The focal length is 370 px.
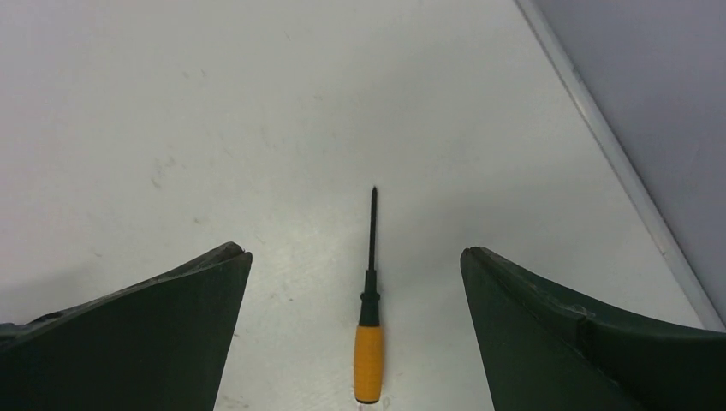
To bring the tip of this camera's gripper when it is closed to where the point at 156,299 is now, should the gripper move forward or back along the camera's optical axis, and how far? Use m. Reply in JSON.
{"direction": "back", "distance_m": 0.063}

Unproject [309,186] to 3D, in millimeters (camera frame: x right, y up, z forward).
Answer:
(-41, 15, 304)

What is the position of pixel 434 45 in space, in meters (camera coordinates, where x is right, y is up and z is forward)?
(0.061, 0.131, 0.303)

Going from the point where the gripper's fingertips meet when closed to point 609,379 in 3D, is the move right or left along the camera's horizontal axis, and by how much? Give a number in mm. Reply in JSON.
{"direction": "right", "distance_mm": 45}

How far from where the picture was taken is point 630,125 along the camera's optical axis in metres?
0.302

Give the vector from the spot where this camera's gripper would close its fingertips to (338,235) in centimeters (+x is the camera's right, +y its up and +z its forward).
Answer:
(-1.4, -0.7, 15.0)

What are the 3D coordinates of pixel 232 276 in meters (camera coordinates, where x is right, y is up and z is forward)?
(-0.045, -0.025, 0.130)

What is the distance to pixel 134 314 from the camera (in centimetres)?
7.6

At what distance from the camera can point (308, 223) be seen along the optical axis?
0.990 feet

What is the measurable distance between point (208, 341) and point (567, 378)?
9.4cm

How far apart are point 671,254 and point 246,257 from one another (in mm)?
336

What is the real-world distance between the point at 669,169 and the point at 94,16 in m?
0.506

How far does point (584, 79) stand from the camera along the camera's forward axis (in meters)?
0.325

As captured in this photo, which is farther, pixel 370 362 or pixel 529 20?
pixel 529 20

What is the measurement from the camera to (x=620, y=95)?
0.297 metres

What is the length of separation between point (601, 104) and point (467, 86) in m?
0.126

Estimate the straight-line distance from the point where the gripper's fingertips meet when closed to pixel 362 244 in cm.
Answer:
14.8

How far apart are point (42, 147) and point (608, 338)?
42.6cm

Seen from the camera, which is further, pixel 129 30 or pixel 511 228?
pixel 129 30

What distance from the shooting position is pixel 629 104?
0.960 ft

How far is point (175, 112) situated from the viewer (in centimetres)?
31.9

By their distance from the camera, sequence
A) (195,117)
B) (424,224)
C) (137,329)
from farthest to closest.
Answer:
(195,117) → (424,224) → (137,329)

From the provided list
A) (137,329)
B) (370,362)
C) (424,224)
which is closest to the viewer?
(137,329)

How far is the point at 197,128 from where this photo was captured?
0.316 m

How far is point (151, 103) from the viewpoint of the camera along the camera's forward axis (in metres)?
0.321

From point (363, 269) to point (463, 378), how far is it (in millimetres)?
113
